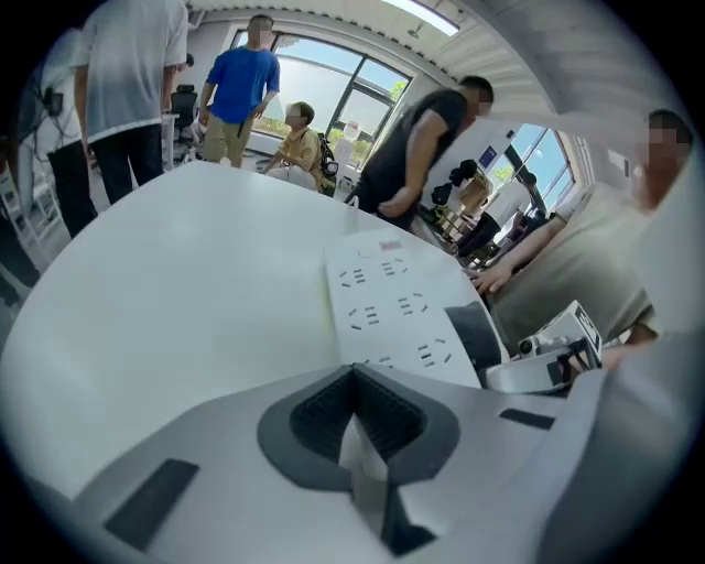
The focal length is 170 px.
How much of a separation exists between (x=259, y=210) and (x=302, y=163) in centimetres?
141.8

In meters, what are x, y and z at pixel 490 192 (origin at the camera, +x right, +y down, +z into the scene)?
(2.934, -1.937, 2.640)

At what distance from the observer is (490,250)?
282.5cm

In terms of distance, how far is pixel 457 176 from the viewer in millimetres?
2591

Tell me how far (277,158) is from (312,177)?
0.411m

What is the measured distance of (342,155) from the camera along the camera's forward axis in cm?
235.5

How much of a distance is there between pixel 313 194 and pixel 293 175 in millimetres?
1316

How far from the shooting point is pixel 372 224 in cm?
37.0

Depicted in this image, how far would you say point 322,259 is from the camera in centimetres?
22.0

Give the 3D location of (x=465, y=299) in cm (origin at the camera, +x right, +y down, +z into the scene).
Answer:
(27.9, 3.8, 36.2)

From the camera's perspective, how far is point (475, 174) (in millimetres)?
2459

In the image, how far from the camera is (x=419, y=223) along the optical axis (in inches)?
114.34

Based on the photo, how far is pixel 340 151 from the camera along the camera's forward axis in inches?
90.75

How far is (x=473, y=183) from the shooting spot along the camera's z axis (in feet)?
8.679

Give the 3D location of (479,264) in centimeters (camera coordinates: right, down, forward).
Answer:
(271.7, -40.2, 301.5)
